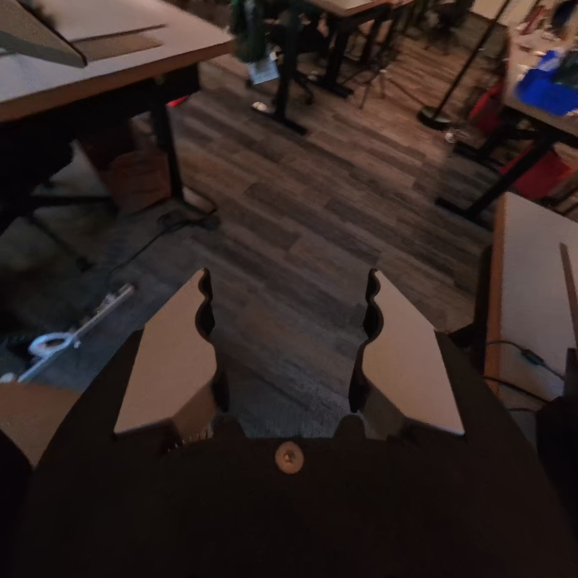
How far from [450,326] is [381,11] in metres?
2.701

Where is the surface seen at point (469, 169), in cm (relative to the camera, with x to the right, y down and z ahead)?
(181.1, -119.9, 243.0)

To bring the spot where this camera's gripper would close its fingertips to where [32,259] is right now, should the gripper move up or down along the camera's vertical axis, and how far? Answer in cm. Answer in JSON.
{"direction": "up", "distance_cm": 12.5}

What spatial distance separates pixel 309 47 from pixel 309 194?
1439 millimetres

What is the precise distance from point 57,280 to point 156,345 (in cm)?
145.3

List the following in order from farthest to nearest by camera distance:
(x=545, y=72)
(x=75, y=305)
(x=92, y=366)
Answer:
(x=545, y=72) > (x=75, y=305) > (x=92, y=366)

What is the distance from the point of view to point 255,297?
4.163ft

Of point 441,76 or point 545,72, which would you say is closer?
point 545,72

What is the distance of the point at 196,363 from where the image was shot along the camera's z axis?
7.4 cm

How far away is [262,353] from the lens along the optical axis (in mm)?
1129

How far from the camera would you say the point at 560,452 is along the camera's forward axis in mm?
330

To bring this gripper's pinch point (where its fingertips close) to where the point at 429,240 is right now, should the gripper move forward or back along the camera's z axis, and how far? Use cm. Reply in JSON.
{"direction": "forward", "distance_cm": 162.0}

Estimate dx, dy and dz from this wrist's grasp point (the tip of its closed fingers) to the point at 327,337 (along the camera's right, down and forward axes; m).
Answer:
(0.193, 0.261, 1.078)

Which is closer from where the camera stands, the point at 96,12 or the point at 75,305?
the point at 96,12

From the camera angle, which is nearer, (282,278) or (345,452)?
(345,452)

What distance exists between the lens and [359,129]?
7.942 ft

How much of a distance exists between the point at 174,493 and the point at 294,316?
121.9 centimetres

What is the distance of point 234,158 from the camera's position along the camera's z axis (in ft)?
5.976

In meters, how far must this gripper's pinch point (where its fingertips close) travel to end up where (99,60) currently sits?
0.873

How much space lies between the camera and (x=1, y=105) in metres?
0.470

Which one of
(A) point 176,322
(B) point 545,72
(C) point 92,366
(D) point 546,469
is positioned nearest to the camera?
(A) point 176,322

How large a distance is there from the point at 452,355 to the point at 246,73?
3422 millimetres

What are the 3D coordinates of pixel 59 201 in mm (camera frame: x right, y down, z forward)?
(-1078, -412, 1137)

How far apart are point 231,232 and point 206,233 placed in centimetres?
14.5

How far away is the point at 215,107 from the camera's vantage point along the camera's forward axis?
2.126 meters

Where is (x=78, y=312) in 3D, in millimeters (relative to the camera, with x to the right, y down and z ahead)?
(-923, 102, 1061)

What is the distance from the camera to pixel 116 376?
7.0 cm
